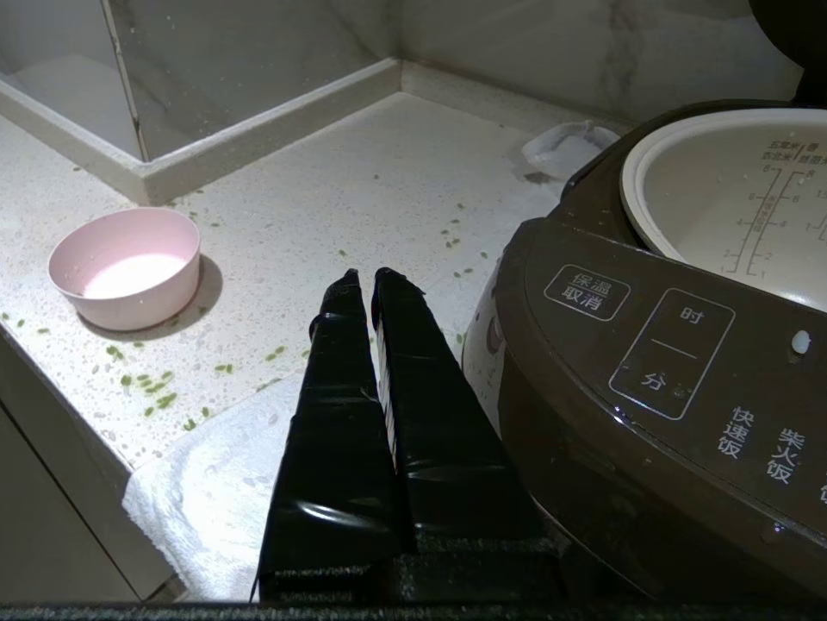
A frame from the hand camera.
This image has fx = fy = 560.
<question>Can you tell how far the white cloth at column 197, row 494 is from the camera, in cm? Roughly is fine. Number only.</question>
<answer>34</answer>
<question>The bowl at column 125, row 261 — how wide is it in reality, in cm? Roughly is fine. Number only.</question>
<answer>12</answer>
